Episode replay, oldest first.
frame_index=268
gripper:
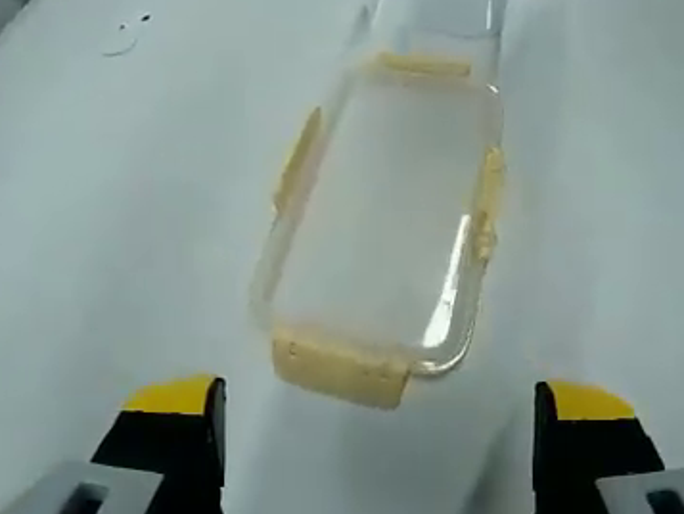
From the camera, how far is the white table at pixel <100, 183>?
approximately 27 centimeters
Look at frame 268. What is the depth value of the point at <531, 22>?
approximately 24 centimeters
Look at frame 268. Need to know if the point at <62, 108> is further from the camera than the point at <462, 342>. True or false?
true
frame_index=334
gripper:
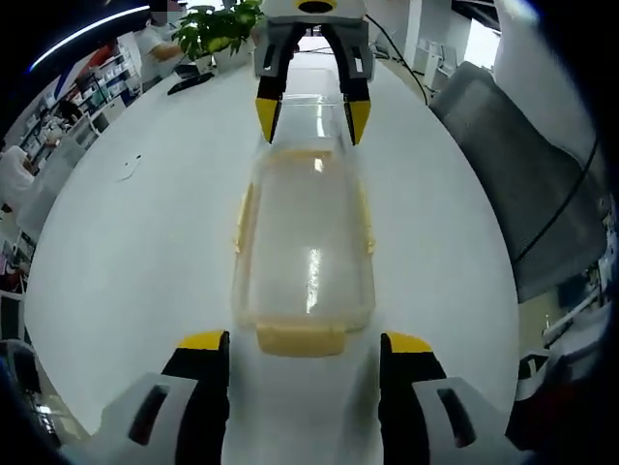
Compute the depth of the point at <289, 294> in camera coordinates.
approximately 16 centimeters
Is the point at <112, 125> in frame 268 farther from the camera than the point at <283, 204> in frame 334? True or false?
true
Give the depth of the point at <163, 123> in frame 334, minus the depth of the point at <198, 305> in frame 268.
11 centimeters
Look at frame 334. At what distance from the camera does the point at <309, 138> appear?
approximately 25 centimeters
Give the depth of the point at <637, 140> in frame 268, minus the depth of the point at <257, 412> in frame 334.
8 centimeters
